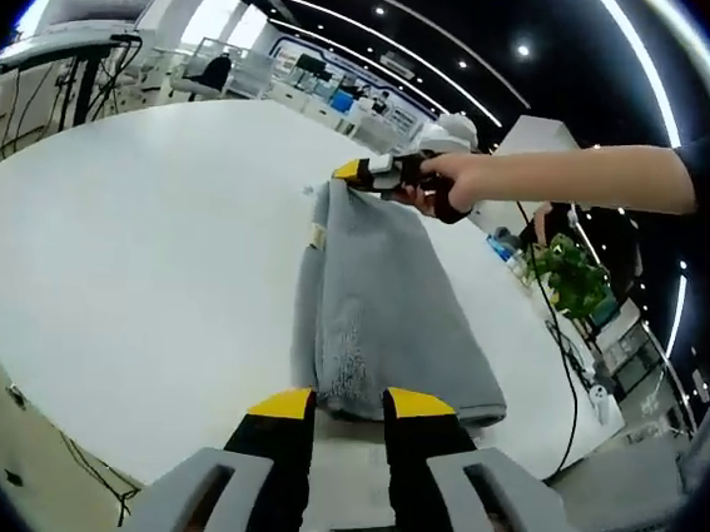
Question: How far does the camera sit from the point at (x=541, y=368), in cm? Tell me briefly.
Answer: The point at (x=541, y=368) has a depth from the camera of 37.1 cm.

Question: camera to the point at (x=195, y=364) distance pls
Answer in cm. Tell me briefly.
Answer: The estimated depth of the point at (x=195, y=364) from the camera is 10.8 cm.

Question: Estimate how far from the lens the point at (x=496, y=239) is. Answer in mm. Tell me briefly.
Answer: The point at (x=496, y=239) is at a depth of 1089 mm.

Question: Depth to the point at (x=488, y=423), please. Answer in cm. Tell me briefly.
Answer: Along the camera's viewing axis, the point at (x=488, y=423) is 17.5 cm out.

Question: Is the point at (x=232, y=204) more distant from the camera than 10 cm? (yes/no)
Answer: yes

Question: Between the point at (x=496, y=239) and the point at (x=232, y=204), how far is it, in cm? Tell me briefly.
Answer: Between the point at (x=232, y=204) and the point at (x=496, y=239), the distance is 115.2 cm.

